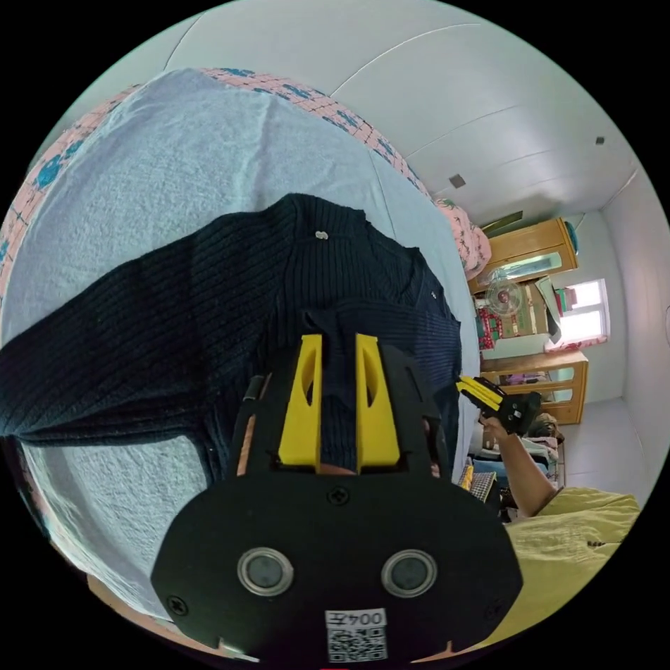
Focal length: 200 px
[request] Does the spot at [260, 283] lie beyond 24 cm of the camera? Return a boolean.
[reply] false
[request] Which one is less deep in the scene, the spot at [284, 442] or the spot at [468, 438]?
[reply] the spot at [284, 442]
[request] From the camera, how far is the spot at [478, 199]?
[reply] about 122.8 cm
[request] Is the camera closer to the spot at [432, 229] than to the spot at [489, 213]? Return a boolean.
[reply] true
